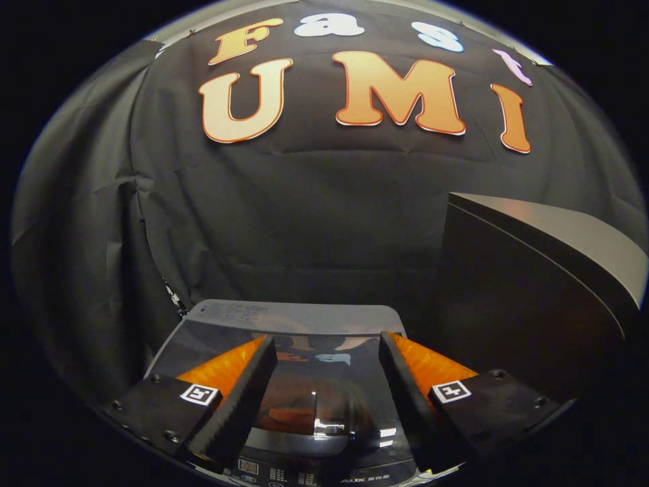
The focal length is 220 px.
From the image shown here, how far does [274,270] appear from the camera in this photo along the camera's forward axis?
69.9cm

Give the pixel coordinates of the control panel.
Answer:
[297,473]

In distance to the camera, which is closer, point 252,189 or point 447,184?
point 447,184

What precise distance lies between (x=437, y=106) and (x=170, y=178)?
0.883m

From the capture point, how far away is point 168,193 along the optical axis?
62.1cm

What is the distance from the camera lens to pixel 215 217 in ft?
2.159

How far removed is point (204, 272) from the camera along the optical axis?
2.464 feet

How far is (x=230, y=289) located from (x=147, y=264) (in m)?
0.350

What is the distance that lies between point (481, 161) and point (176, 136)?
98.3 cm

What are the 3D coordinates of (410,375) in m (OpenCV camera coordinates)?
(0.043, 0.075, 0.086)

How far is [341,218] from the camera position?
1.980 feet

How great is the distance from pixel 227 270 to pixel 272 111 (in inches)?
24.25

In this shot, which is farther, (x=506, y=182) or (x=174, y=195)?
(x=174, y=195)

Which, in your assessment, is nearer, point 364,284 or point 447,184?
point 447,184

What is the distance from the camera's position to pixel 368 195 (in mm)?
571

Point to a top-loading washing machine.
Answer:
(297, 316)

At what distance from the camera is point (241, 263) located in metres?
0.712

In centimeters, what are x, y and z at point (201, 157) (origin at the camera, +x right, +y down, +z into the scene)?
(-39.6, -32.2, 58.4)

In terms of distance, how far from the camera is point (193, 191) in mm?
632
